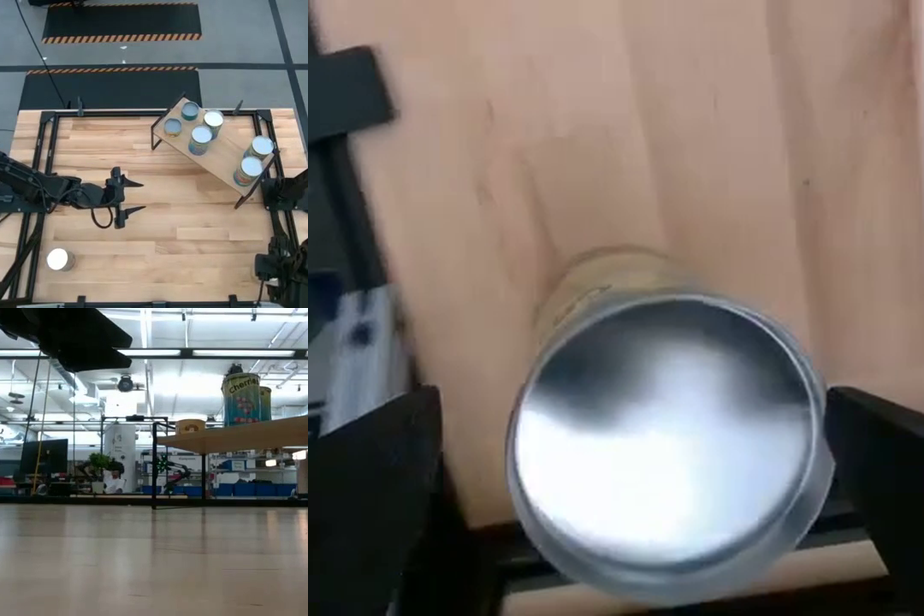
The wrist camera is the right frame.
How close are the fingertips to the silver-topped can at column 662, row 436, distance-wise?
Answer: 11 millimeters
